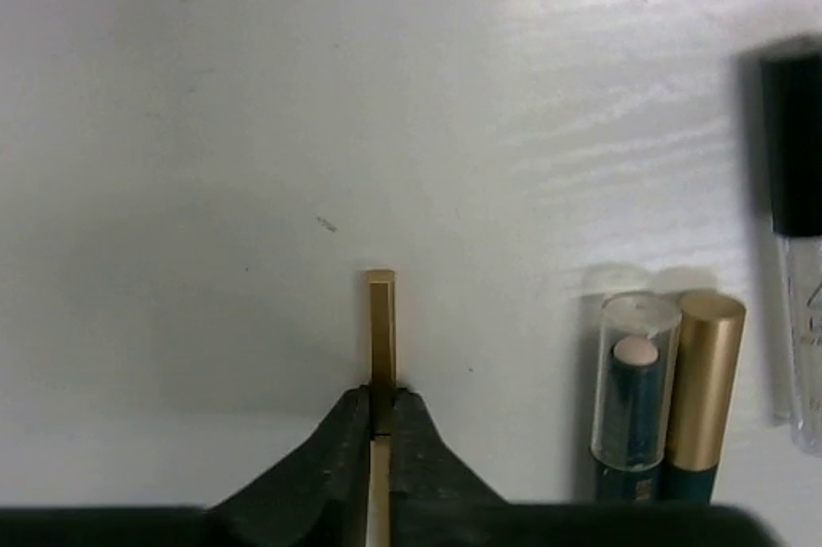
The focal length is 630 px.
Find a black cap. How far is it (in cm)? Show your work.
Pixel: (808, 73)
Edges: (808, 36), (810, 236)
Span in the image = √((810 − 808)² + (236 − 36)²) = 200 px
Actual span ≈ 3.6 cm
Distance = focal length × actual span ÷ span in the image = 630 × 3.6 ÷ 200 = 11.3 cm
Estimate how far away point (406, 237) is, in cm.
12.9
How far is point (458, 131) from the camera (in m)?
0.119
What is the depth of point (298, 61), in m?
0.114
